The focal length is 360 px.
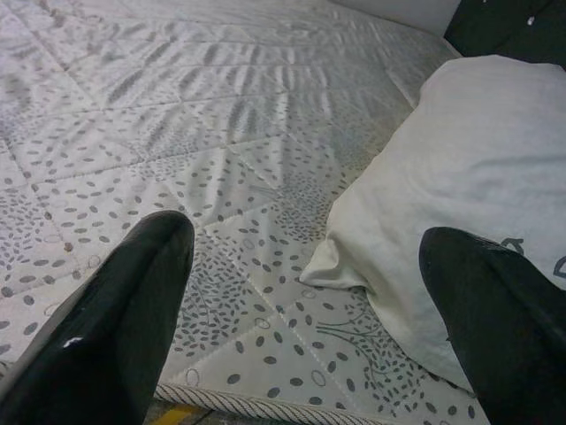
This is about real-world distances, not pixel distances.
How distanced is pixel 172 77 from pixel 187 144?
0.166m

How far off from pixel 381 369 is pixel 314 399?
6.0 centimetres

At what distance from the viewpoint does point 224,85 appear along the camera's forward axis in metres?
0.533

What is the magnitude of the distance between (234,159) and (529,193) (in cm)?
27.9

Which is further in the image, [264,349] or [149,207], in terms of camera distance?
[149,207]

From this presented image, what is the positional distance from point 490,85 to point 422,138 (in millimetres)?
153

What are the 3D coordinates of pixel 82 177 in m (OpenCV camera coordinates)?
(-0.185, -0.030, 0.320)

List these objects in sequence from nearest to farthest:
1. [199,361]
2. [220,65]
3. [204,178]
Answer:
[199,361] < [204,178] < [220,65]

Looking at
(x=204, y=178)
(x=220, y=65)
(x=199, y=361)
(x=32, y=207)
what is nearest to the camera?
(x=199, y=361)

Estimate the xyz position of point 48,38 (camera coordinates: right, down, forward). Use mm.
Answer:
(-332, -238, 494)

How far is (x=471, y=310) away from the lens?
78mm

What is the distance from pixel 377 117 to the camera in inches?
24.39

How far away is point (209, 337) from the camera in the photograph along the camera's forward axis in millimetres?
245

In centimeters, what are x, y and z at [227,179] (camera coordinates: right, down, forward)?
(-6.4, -3.3, 37.5)

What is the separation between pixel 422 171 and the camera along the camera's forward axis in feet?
0.958

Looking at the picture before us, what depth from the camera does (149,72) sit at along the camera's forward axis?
501mm

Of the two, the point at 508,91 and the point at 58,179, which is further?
the point at 508,91

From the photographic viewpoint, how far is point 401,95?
748 millimetres

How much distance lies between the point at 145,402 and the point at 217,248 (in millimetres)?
234

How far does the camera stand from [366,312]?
0.984 feet

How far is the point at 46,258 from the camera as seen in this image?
0.254 m

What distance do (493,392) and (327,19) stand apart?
43.93 inches
